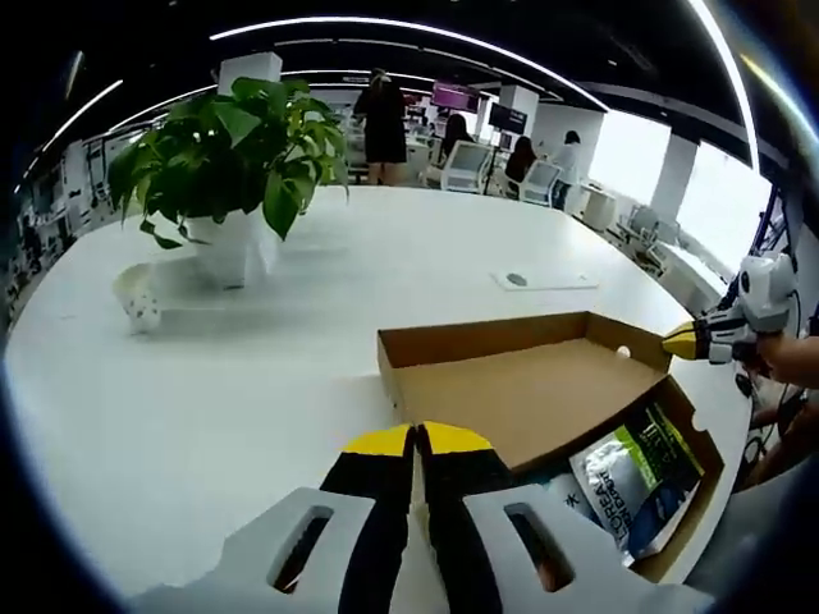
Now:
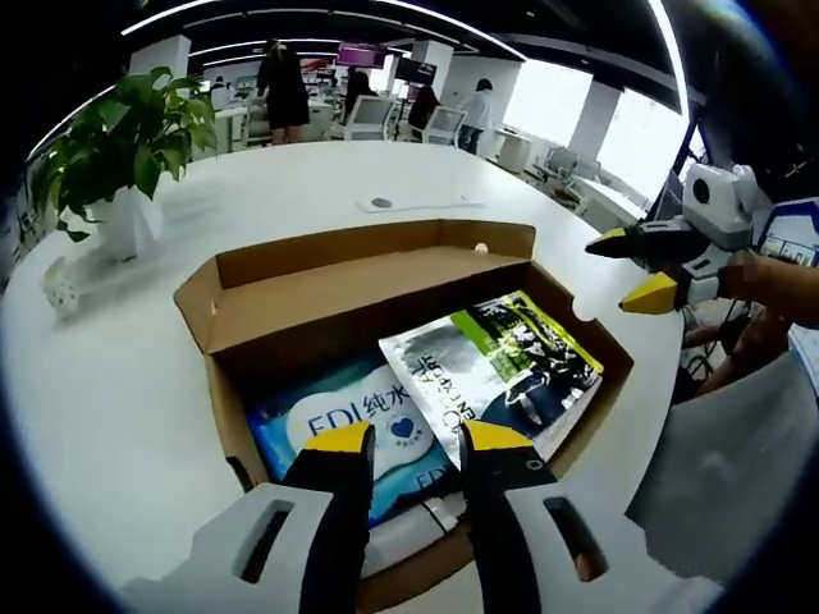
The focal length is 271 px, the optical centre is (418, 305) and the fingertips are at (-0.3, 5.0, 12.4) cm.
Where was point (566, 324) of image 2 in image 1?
[684, 433]
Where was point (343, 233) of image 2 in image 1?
[504, 323]
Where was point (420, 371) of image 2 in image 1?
[598, 485]
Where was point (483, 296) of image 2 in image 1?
[634, 409]
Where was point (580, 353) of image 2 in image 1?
[692, 460]
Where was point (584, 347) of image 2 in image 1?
[694, 454]
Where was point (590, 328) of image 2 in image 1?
[701, 437]
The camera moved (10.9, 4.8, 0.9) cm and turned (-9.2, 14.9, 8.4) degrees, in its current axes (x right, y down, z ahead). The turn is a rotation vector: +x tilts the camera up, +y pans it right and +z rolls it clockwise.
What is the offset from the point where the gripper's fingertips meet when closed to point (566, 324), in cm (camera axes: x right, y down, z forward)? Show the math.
Same point in image 1: (684, 433)
Lens distortion: too large to triangulate
Estimated depth ≈ 24.0 cm
Right of the camera ≈ 14.6 cm
Down from the camera ≈ 1.9 cm
From the fingertips = (right, down, depth) - fingertips = (14.6, 1.9, 24.0) - (-0.3, 5.0, 12.4) = (14.9, -3.1, 11.6) cm
Between the fingers? no
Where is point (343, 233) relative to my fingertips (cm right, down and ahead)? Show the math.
Same point in image 1: (504, 323)
Lens distortion: too large to triangulate
Estimated depth ≈ 29.8 cm
Right of the camera ≈ -8.7 cm
Down from the camera ≈ -8.3 cm
From the fingertips = (right, down, depth) - fingertips = (-8.7, -8.3, 29.8) - (-0.3, 5.0, 12.4) = (-8.4, -13.3, 17.4) cm
Between the fingers? no
